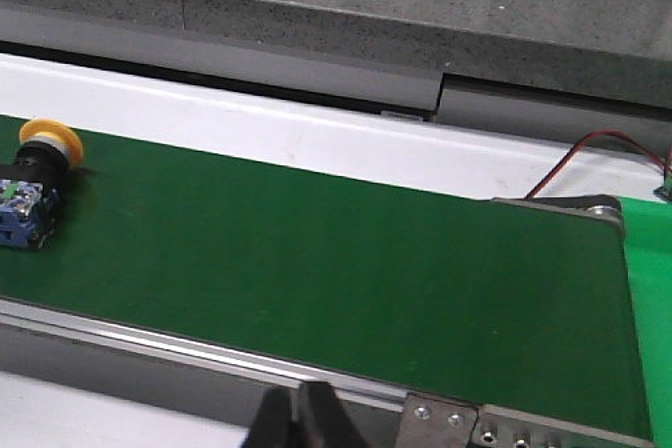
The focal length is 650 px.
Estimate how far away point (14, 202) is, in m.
0.35
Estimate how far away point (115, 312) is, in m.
0.33
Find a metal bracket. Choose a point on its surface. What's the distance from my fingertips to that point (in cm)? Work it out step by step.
Where the fingertips would meet: pixel (308, 436), depth ≈ 11.7 cm
Metal bracket: pixel (436, 426), depth ≈ 31.7 cm
Forward = object depth - fingertip depth = 31.7 - 11.7 = 20.0 cm
Right of the fingertips ≈ 6.7 cm
Down from the fingertips ≈ 4.9 cm
Straight-line distance = √(forward² + right² + down²) = √(20.0² + 6.7² + 4.9²) = 21.7 cm
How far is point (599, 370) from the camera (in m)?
0.32
